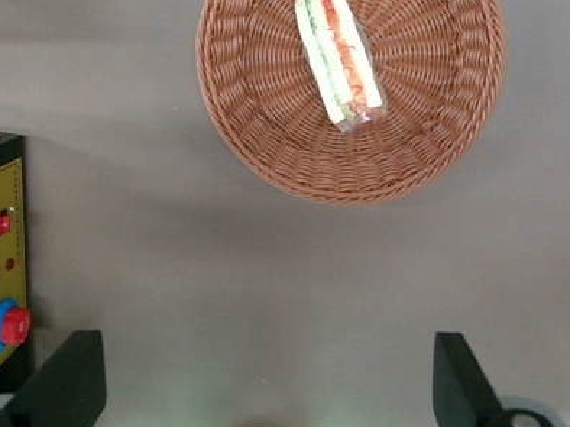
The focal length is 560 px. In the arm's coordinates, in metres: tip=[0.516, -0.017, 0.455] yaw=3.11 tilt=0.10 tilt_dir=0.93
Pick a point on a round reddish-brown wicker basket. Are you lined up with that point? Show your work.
Round reddish-brown wicker basket: pixel (240, 96)
Spot straight below the gripper: (324, 108)
Offset right in the image ≈ -0.086 m
Offset up in the image ≈ 0.015 m
Image right, in the arm's axes = (cos(yaw), sin(yaw)) = (cos(3.11), sin(3.11)) = (-1.000, 0.032)
Image up, in the arm's axes = (-sin(yaw), cos(yaw)) = (-0.032, -1.000)
Move = offset right × image right + offset up × image up = -0.086 × (-1.000, 0.032) + 0.015 × (-0.032, -1.000) = (0.086, -0.018) m
Target = tip + move = (0.516, -0.017) + (0.086, -0.018) = (0.602, -0.035) m
Length of the move = √(0.086² + (-0.018)²) = 0.088 m
Lined up (within 0.02 m)? 0.088 ≥ 0.02, so no
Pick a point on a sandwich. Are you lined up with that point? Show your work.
Sandwich: pixel (339, 57)
Spot straight below the gripper: (324, 108)
Offset right in the image ≈ 0.017 m
Offset up in the image ≈ 0.059 m
Image right, in the arm's axes = (cos(yaw), sin(yaw)) = (cos(3.11), sin(3.11)) = (-1.000, 0.032)
Image up, in the arm's axes = (-sin(yaw), cos(yaw)) = (-0.032, -1.000)
Move = offset right × image right + offset up × image up = 0.017 × (-1.000, 0.032) + 0.059 × (-0.032, -1.000) = (-0.019, -0.058) m
Target = tip + move = (0.516, -0.017) + (-0.019, -0.058) = (0.497, -0.075) m
Length of the move = √((-0.019)² + (-0.058)²) = 0.061 m
Lined up (within 0.02 m)? 0.061 ≥ 0.02, so no
